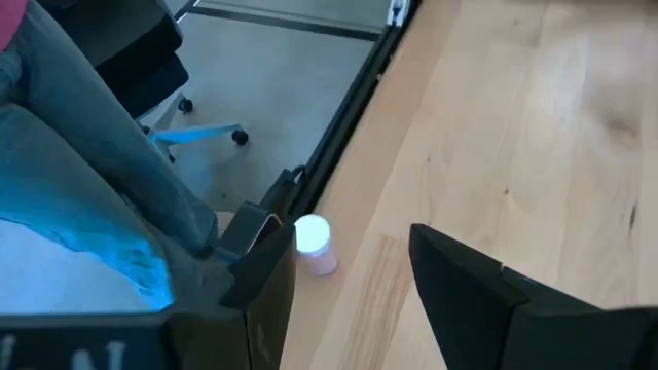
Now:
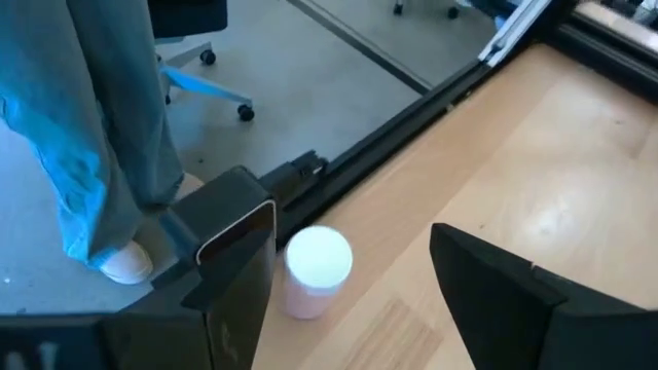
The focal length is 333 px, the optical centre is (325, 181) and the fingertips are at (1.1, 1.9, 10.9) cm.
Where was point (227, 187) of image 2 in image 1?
[242, 220]
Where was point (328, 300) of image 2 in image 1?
[337, 258]
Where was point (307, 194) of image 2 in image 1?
[299, 194]
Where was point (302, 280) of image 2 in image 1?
[313, 253]
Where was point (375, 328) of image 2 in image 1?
[375, 262]
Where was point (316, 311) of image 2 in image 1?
[332, 267]
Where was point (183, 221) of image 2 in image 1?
[228, 250]
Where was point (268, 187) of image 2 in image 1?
[267, 207]
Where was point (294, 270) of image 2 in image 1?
[304, 250]
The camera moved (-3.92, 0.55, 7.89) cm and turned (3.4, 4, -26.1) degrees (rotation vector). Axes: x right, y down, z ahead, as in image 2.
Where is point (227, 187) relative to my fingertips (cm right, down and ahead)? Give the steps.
In image 1: (242, 220)
Lens distortion: small
Without the rotation = (242, 220) rotated by (-3.4, -4, 26.1) degrees = (204, 194)
Parallax in x = 204 - 227 = -23 px
Pixels from centre = 204 - 325 = -121 px
Depth = (focal length · move right - pixels from centre · move ahead) / parallax = (333 · (-3.92) - (-121) · 7.89) / (-23) = (-1305.36 - (-954.69)) / (-23) = -350.67 / (-23) = 15.2 cm
Right of the camera = (x - centre x) · depth / focal length = (227 - 325) · 15.2 / 333 = -4.5 cm
Down from the camera = (y - centre y) · depth / focal length = (187 - 181) · 15.2 / 333 = 0.3 cm
Offset = (right, down, depth) - fingertips = (-4.5, 0.3, 15.2) - (1.1, 1.9, 10.9) = (-5.6, -1.6, 4.3) cm
Between the fingers? no
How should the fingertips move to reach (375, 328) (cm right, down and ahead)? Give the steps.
In image 1: (375, 262)
Lens distortion: small
Without the rotation = (375, 262) rotated by (-3.4, -4, 26.1) degrees = (307, 291)
Parallax in x = 307 - 375 = -68 px
Pixels from centre = 307 - 325 = -18 px
Depth = (focal length · move right - pixels from centre · move ahead) / parallax = (333 · (-3.92) - (-18) · 7.89) / (-68) = (-1305.36 - (-142.02)) / (-68) = -1163.34 / (-68) = 17.1 cm
Right of the camera = (x - centre x) · depth / focal length = (375 - 325) · 17.1 / 333 = 2.6 cm
Down from the camera = (y - centre y) · depth / focal length = (328 - 181) · 17.1 / 333 = 7.5 cm
Offset = (right, down, depth) - fingertips = (2.6, 7.5, 17.1) - (1.1, 1.9, 10.9) = (1.5, 5.6, 6.2) cm
Between the fingers? no
